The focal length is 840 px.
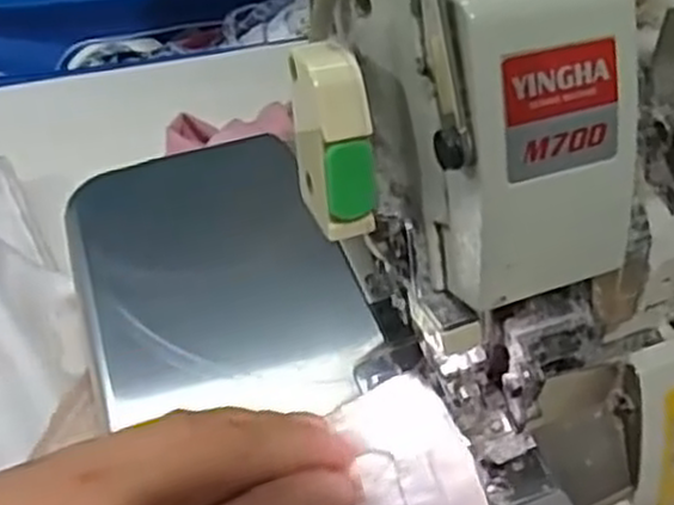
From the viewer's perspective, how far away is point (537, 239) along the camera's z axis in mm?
217

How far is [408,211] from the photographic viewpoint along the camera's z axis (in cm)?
24.2

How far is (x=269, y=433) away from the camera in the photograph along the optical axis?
226 mm

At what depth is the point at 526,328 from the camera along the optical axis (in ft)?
0.871

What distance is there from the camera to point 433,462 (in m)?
0.253

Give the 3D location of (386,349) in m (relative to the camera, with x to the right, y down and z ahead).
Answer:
(0.020, 0.032, 0.292)

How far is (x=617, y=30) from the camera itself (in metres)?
0.195

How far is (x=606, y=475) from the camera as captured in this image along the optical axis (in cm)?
30.1

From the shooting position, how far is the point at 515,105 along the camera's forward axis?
19.4 centimetres

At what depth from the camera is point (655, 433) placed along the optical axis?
11.41 inches

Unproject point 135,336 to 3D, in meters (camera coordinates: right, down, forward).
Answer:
(-0.064, 0.027, 0.303)
